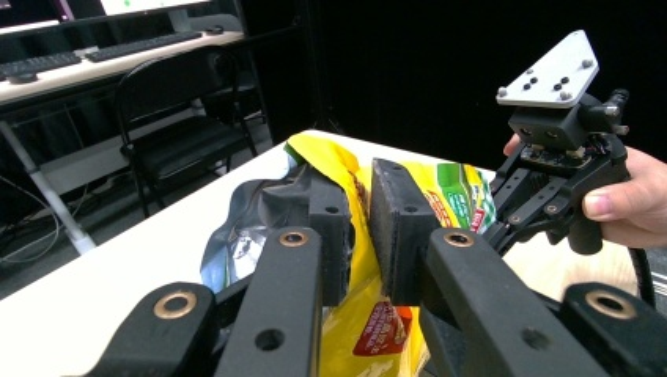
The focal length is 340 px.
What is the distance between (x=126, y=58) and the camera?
1.20m

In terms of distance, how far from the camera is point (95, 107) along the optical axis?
162.7 cm

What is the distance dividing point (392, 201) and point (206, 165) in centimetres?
124.7

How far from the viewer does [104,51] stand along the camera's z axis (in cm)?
132.7

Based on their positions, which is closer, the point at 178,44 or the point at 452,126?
the point at 452,126

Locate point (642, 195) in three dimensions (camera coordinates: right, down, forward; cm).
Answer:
(18.7, 0.4, 20.5)

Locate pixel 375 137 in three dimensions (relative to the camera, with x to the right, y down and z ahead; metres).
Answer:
(0.186, -0.230, 1.525)

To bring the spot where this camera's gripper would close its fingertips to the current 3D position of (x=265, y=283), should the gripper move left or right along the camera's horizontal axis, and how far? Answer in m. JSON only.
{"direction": "left", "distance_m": 0.022}

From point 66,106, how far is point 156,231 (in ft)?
4.78

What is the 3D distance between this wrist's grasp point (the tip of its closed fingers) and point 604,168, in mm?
191

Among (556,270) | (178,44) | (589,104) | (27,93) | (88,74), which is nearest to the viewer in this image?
(589,104)

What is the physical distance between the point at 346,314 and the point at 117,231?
1798 mm

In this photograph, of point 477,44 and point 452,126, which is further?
point 452,126

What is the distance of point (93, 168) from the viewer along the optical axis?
1.48m

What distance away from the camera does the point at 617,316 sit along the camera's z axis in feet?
0.18

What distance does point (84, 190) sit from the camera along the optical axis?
177.7cm

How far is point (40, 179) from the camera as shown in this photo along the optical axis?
1.35 m

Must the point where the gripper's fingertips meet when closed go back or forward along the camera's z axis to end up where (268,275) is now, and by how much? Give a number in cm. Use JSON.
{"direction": "back", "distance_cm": 4.7}

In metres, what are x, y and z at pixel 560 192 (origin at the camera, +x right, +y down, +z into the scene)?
(0.146, 0.002, 0.218)

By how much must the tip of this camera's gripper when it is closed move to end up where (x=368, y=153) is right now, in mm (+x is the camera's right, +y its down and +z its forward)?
(58, -70, 543)

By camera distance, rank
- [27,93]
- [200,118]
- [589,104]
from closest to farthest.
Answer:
[589,104]
[27,93]
[200,118]

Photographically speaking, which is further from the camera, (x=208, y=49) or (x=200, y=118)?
(x=200, y=118)

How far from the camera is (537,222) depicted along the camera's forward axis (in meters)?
0.22

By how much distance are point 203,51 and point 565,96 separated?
1158mm

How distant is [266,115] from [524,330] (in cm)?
180.6

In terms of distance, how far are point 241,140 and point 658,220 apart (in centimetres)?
125.7

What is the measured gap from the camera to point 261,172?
25.24 inches
